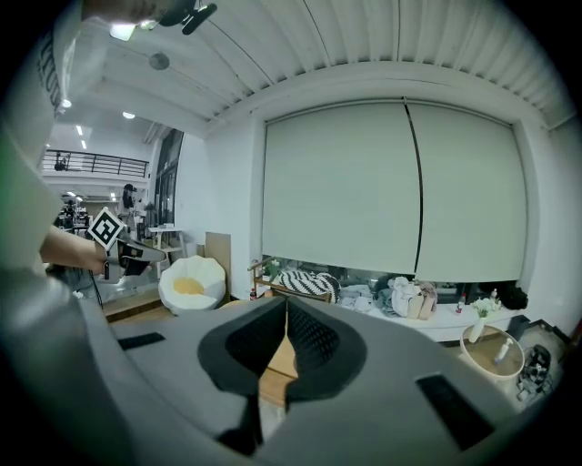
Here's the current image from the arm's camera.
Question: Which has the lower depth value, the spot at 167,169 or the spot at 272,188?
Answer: spot at 272,188

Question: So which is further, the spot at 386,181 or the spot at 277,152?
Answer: spot at 277,152

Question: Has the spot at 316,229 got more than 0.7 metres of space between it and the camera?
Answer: Yes.

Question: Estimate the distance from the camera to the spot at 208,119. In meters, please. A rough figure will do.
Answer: 1.8

